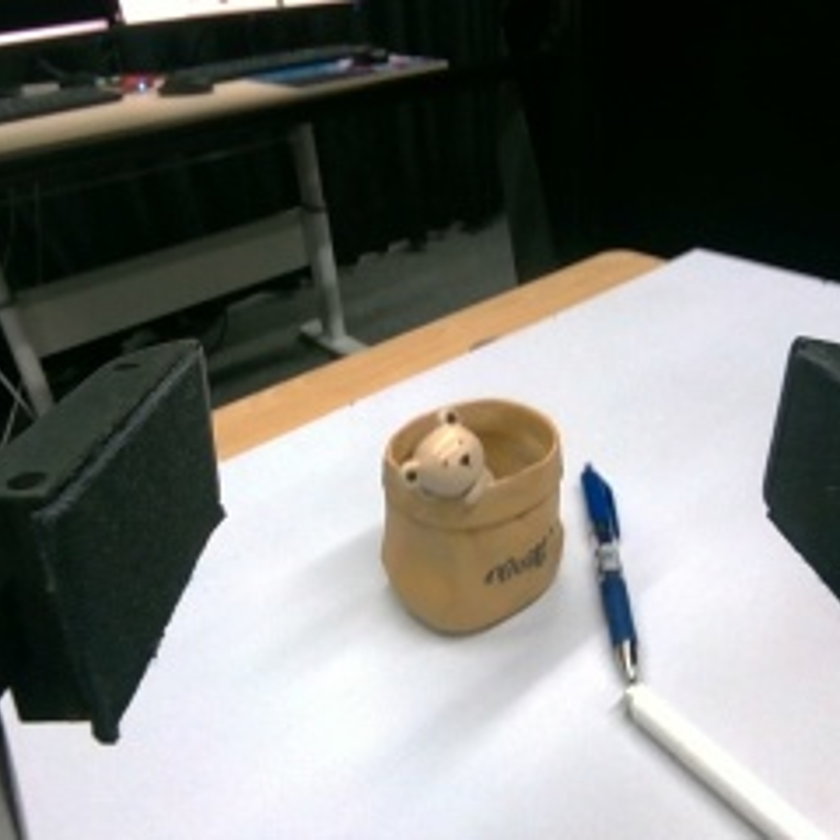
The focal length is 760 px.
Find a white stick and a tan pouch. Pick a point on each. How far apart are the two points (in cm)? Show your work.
White stick: at (666, 726), depth: about 28.3 cm
Tan pouch: at (470, 551), depth: about 31.7 cm
Gap in the image plane: about 9.4 cm
Depth gap = 31.7 - 28.3 = 3.4 cm
Straight-line distance = sqrt(gap in the image plane^2 + depth gap^2) = sqrt(9.4^2 + 3.4^2) = 10.0 cm
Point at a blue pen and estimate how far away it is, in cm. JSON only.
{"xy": [596, 491], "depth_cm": 40.7}
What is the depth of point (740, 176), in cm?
111.6
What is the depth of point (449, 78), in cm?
140.5
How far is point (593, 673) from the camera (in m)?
0.32
